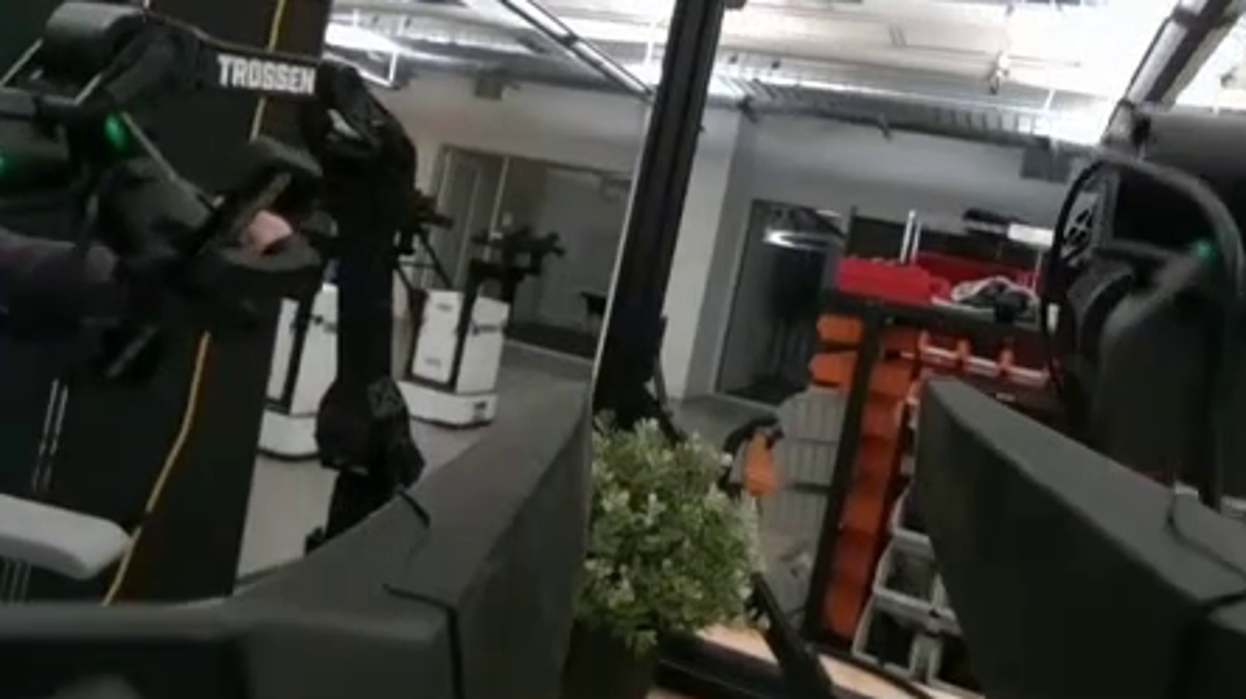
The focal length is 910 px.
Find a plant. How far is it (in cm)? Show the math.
Position in the image: (674, 534)
Opposite edges: (662, 635), (681, 442)
Apparent span = sqrt((681 - 662)^2 + (635 - 442)^2) = 194 px
Actual span: about 12.6 cm
Depth = focal length * actual span / apparent span = 910 * 12.6 / 194 = 59.1 cm
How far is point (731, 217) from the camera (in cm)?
548.6
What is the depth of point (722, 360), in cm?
542.4
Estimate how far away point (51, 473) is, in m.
2.276
